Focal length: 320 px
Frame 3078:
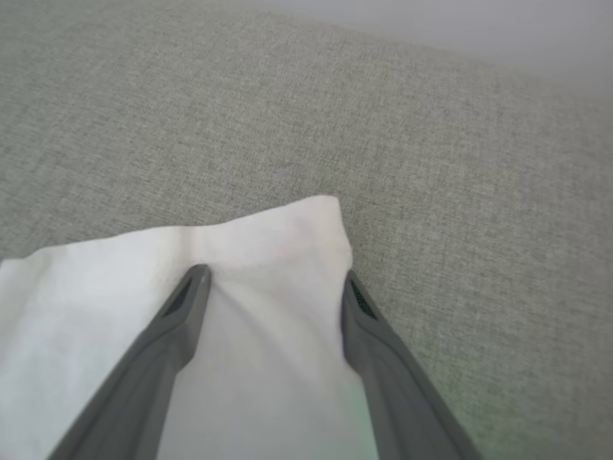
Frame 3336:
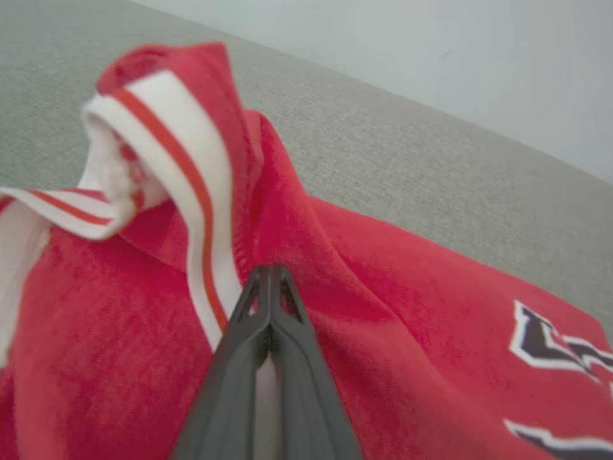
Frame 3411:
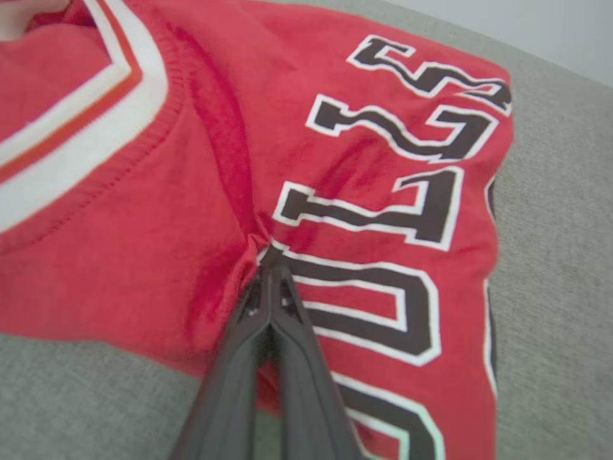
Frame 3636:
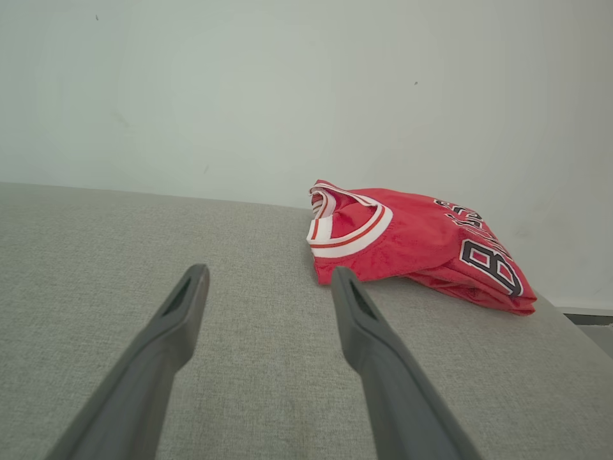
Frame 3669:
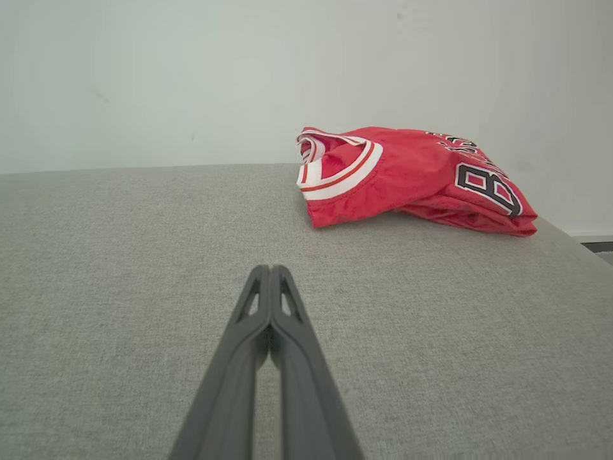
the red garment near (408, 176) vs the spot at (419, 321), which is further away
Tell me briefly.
The red garment near (408, 176), by depth.
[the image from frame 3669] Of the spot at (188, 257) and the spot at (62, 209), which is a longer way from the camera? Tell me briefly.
The spot at (62, 209) is farther.
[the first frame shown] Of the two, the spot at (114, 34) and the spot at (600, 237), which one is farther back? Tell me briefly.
The spot at (114, 34) is more distant.
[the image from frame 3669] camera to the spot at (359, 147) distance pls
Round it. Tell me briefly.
12 inches or so.
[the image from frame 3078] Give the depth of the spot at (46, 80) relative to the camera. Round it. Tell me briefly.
Approximately 5 inches.
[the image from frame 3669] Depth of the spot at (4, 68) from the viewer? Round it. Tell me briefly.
It's 19 inches away.
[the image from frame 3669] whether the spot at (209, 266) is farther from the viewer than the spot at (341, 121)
no
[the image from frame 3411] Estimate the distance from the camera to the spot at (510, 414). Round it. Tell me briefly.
4 inches from the camera.
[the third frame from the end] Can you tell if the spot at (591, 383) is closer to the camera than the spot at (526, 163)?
yes
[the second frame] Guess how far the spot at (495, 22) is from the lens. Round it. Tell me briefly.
Close to 14 inches.
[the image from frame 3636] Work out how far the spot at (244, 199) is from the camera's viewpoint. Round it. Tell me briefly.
Around 26 inches.
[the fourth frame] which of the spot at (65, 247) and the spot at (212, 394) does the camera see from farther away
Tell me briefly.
The more distant is the spot at (65, 247).
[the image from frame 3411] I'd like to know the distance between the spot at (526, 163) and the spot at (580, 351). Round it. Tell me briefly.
I get 3 inches.
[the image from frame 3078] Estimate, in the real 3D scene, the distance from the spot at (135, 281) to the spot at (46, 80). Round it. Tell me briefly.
Straight line: 5 inches.
